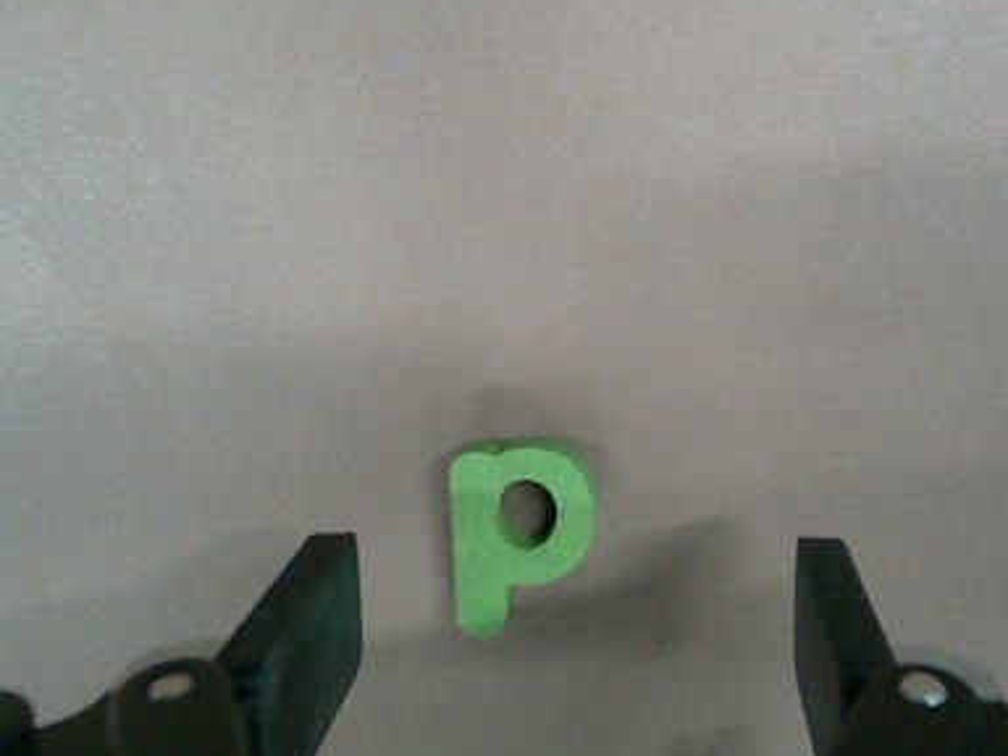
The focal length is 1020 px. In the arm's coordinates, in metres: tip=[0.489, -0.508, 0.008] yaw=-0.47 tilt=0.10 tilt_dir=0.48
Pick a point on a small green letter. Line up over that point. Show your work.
Small green letter: pixel (500, 560)
Spot straight below the gripper: (575, 579)
Error right in the picture ≈ -0.012 m
Error up in the picture ≈ 0.006 m
Picture right, in the arm's axes = (cos(yaw), sin(yaw)) = (cos(-0.47), sin(-0.47)) = (0.892, -0.453)
Picture up, in the arm's axes = (-sin(yaw), cos(yaw)) = (0.453, 0.892)
Move = error right × picture right + error up × picture up = -0.012 × (0.892, -0.453) + 0.006 × (0.453, 0.892) = (-0.008, 0.011) m
Target = tip + move = (0.489, -0.508) + (-0.008, 0.011) = (0.481, -0.497) m
Length of the move = √((-0.008)² + 0.011²) = 0.014 m
Lined up before the move (within 0.02 m)? 0.014 < 0.02, so yes
